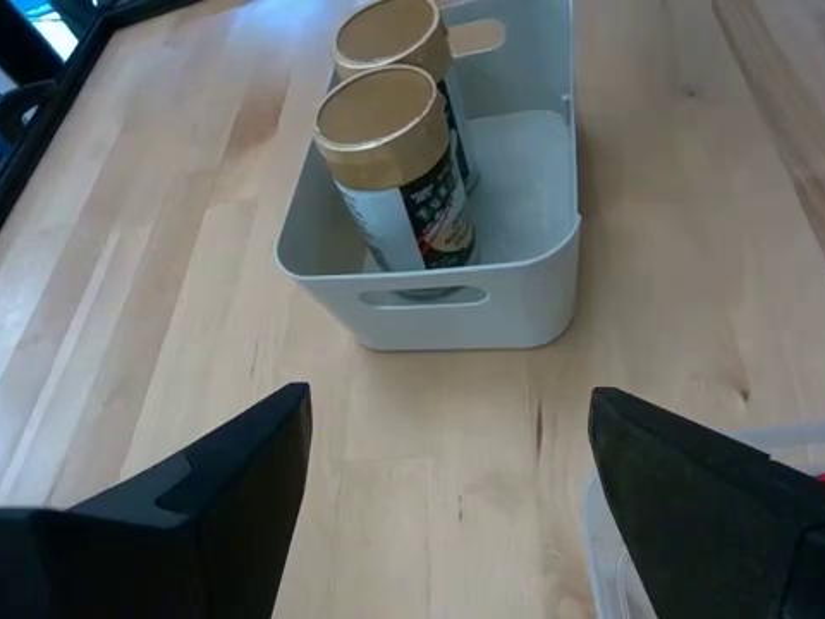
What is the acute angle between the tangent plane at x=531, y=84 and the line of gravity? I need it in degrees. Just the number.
2
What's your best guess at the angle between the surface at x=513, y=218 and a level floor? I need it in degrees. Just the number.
1
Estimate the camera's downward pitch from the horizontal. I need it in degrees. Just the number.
53
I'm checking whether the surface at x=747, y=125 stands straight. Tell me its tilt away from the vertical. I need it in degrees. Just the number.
90
